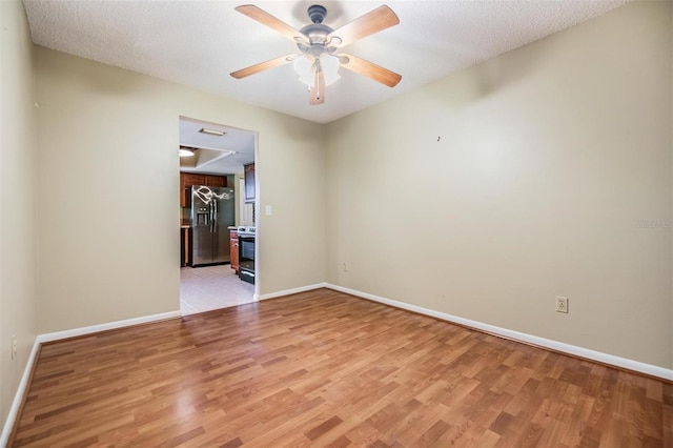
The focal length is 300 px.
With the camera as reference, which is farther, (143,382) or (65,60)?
(65,60)

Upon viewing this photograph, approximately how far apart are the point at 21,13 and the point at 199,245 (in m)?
5.23

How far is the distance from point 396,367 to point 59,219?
3.00 meters

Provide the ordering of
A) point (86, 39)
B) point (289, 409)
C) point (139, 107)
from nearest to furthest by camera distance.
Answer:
point (289, 409) → point (86, 39) → point (139, 107)

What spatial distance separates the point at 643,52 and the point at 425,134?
1.63 m

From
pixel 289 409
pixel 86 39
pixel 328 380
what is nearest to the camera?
pixel 289 409

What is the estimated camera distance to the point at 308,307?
346 centimetres

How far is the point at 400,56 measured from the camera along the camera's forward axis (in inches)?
101

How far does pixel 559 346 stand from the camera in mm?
2281

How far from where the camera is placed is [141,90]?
2877 millimetres

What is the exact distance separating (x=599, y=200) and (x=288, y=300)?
3197mm

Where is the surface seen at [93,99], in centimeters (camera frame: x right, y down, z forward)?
(-218, -112, 265)

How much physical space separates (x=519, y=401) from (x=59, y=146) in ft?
12.7

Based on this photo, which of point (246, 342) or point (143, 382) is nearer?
point (143, 382)

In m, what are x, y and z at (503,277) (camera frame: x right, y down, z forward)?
(1.47, 0.47, 2.61)

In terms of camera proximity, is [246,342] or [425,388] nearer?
[425,388]

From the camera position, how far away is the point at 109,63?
270cm

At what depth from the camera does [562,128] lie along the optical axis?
2.27 meters

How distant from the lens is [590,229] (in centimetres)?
216

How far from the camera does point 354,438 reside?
1.40 meters

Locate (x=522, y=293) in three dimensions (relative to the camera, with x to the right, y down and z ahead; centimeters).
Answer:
(156, 59, 250)

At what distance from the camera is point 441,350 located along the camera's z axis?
233 cm

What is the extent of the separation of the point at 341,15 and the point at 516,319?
9.04 ft
